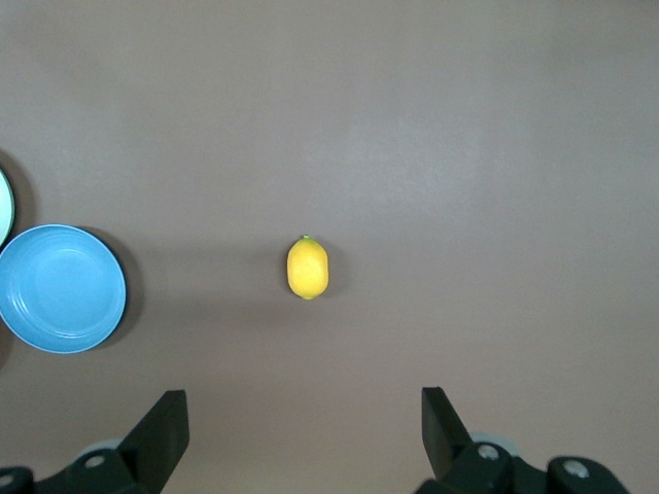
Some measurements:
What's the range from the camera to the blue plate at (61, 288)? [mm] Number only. 604
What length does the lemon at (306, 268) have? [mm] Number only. 90
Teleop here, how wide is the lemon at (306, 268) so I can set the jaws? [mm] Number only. 59
